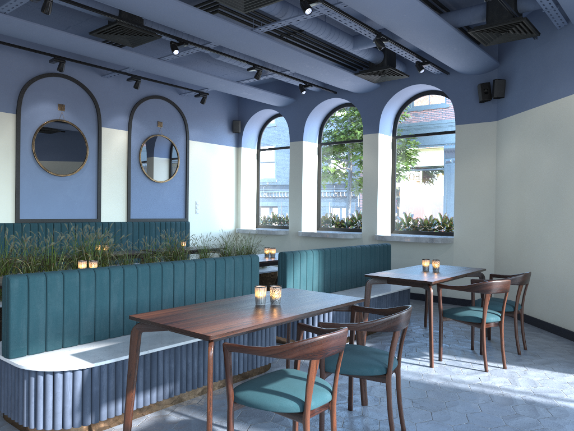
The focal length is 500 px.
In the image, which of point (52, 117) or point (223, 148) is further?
point (223, 148)

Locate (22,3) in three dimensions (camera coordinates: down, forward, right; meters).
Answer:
(-2.20, 5.17, -2.75)

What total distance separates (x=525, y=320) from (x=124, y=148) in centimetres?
657

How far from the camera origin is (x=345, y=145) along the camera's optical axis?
9.27 metres

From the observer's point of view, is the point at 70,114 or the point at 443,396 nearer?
the point at 443,396

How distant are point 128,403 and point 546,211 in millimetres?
5138

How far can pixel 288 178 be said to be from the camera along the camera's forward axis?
399 inches

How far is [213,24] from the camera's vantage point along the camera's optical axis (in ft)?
18.0

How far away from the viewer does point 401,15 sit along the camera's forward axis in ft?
16.7

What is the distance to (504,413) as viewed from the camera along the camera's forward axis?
340 cm

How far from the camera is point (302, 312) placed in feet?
9.76

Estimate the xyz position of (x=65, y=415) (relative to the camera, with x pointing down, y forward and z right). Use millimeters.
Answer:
(1158, 2881, -1285)

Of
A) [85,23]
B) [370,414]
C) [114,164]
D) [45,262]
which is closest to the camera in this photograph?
[370,414]

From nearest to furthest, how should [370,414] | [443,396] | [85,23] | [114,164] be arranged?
[370,414]
[443,396]
[85,23]
[114,164]

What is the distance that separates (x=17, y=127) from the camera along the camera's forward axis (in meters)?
7.00

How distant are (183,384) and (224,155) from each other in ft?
23.2

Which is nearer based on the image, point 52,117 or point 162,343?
point 162,343

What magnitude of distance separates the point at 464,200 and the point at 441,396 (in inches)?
167

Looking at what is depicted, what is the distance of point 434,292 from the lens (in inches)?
301

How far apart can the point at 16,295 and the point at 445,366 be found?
11.4ft

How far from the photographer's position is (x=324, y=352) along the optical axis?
2323mm

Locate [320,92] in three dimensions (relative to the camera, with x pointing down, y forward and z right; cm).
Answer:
(-222, 902, 62)

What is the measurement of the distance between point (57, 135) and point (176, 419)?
18.4 ft
